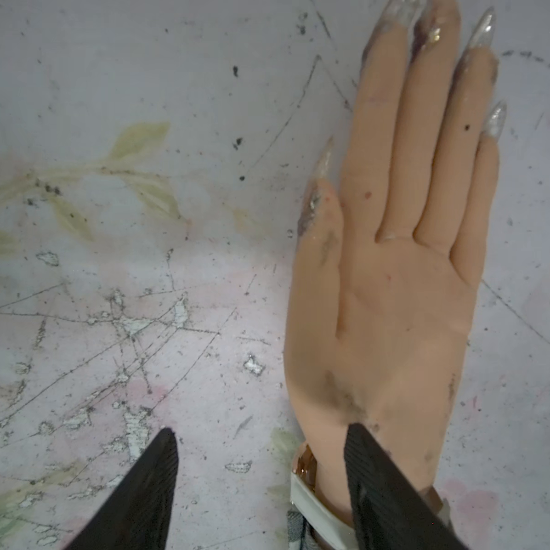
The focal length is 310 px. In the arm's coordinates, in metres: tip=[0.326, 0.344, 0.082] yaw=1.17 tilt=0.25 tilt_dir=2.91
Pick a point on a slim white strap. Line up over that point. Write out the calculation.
Slim white strap: at (334, 531)
Spot straight below the gripper: (265, 346)
Offset right in the picture ≈ 0.031 m
Offset up in the picture ≈ -0.054 m
Picture right, in the arm's axes = (cos(yaw), sin(yaw)) = (cos(1.17), sin(1.17)) = (0.390, 0.921)
Picture up, in the arm's axes = (-sin(yaw), cos(yaw)) = (-0.921, 0.390)
Move = offset right × picture right + offset up × picture up = 0.031 × (0.390, 0.921) + (-0.054) × (-0.921, 0.390) = (0.062, 0.007) m
New position = tip + move = (0.326, 0.344) + (0.062, 0.007) = (0.388, 0.351) m
Length of the move = √(0.062² + 0.007²) = 0.062 m
Already lined up (within 0.02 m)? 0.062 ≥ 0.02, so no
